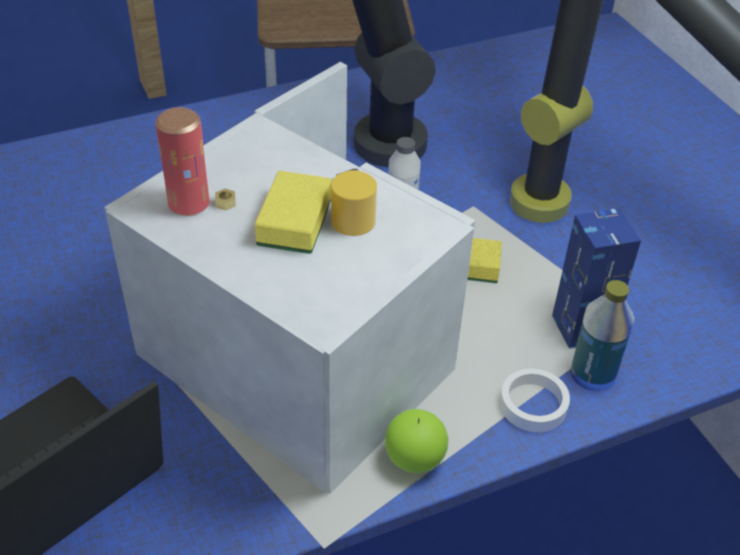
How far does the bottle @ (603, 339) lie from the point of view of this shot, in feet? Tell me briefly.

Looks like 4.3 feet.

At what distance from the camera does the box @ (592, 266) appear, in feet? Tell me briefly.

About 4.4 feet.

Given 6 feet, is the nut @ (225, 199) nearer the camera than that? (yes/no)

yes

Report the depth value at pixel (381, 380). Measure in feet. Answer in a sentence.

The camera is 4.0 feet from pixel (381, 380).

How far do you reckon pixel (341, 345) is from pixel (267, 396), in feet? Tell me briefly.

~0.6 feet

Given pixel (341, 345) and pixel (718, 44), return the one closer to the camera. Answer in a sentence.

I'd say pixel (341, 345).

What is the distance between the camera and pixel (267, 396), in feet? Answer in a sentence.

Its depth is about 4.0 feet.

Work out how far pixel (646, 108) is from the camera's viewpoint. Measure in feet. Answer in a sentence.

The camera is 6.3 feet from pixel (646, 108).

